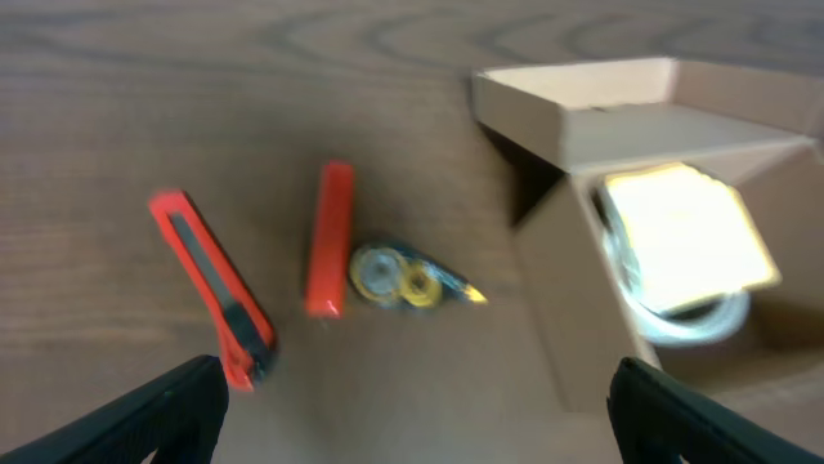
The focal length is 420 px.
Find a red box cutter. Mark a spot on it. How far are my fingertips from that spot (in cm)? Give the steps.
Where the fingertips would meet: at (411, 381), depth ~ 9.5 cm
Red box cutter: at (247, 339), depth ~ 26.1 cm
Ahead = object depth - fingertip depth = 26.1 - 9.5 = 16.6 cm
Right of the fingertips ~ -10.4 cm
Down from the fingertips ~ 3.3 cm
Total distance = sqrt(ahead**2 + right**2 + down**2) = sqrt(16.6**2 + (-10.4)**2 + 3.3**2) = 19.9 cm
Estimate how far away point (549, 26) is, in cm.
42.7
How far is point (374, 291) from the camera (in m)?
0.286
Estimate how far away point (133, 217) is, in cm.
29.1
